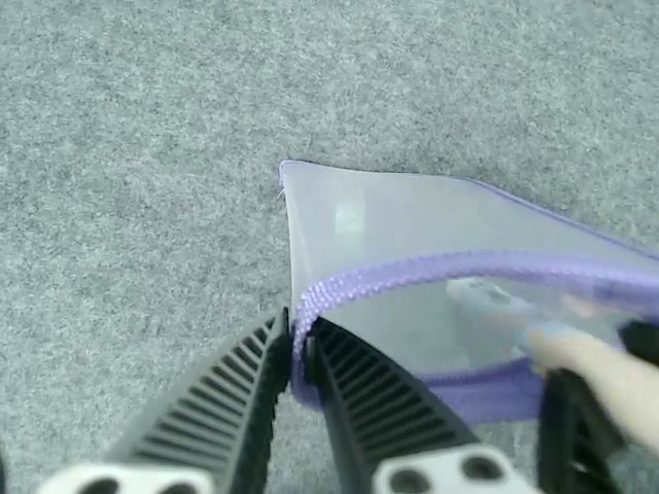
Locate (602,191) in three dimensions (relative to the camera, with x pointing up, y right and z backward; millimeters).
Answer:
(32, 180, -300)

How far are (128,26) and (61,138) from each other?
0.075 meters

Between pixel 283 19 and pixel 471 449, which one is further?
pixel 283 19

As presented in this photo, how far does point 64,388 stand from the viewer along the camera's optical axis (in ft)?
0.864

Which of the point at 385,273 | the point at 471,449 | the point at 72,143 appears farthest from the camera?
the point at 72,143

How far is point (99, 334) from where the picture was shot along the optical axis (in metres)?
0.266

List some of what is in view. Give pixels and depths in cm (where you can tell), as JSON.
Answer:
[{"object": "counter", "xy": [125, 124], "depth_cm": 26.7}, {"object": "pouch", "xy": [412, 237]}]

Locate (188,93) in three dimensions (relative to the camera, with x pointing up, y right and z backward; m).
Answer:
(0.087, -0.077, -0.272)

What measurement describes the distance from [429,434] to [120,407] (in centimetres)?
23.2

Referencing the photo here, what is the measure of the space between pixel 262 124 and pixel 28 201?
137mm

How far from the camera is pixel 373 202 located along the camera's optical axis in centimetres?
26.3

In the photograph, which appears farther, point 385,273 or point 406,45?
point 406,45

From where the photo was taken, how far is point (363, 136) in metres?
0.286

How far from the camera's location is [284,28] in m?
0.281

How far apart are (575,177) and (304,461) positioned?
0.804ft

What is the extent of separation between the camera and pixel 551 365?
0.465 feet

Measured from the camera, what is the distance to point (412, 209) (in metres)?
0.264

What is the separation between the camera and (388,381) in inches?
3.95
